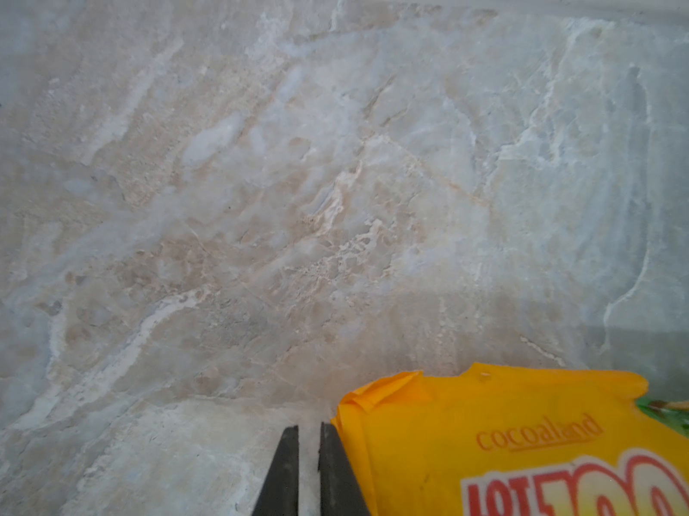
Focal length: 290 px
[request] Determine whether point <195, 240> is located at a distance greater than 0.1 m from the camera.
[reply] yes
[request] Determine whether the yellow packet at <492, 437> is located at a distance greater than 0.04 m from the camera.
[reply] yes
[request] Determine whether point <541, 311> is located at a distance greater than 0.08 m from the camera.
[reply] yes
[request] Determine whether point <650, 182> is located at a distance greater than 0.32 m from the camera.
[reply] no
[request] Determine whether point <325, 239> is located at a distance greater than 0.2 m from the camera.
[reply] no
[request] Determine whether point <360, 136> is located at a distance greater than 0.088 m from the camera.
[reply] yes
